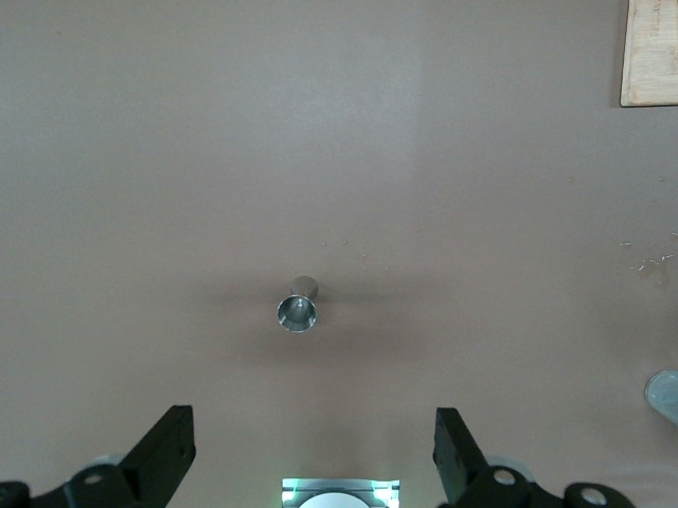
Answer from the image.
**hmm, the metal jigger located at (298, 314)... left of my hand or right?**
Left

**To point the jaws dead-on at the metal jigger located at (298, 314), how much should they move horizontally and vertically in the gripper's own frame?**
Left 4.7 cm; down 4.1 cm

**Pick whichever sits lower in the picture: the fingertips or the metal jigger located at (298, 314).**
The fingertips

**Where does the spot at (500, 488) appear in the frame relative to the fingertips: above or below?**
Below

